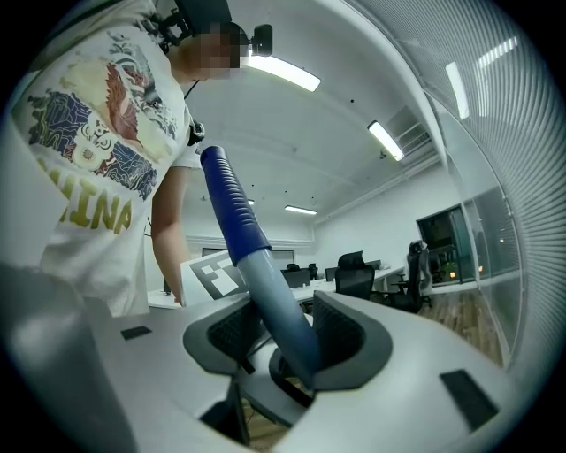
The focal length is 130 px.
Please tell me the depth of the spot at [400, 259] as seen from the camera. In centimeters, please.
Roughly 304.4 cm from the viewpoint.
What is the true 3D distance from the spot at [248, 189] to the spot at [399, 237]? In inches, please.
That's roughly 203.8 in.
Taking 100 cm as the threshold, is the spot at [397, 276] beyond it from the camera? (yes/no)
Yes.
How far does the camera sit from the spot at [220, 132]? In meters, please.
2.469 m, roughly.
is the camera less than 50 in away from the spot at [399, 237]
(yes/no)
No.
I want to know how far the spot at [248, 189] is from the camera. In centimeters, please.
The spot at [248, 189] sits about 467.2 cm away.
